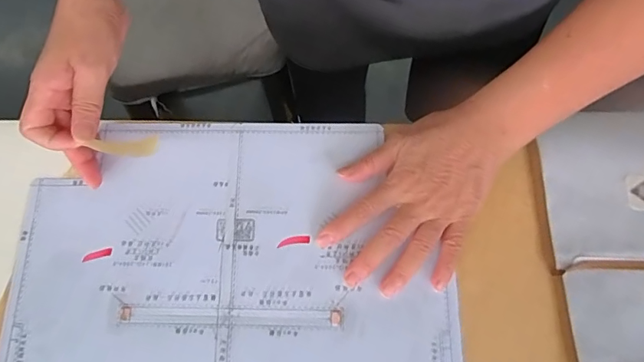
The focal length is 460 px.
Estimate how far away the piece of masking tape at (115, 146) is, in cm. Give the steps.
Edge pixels: (84, 145), (158, 140)
Real size ≈ 6.1 cm
Size in pixels = √((158 − 84)² + (145 − 140)²) = 74 px
Distance from the camera = focal length × real size / size in pixels = 460 × 6.1 / 74 = 37.9 cm
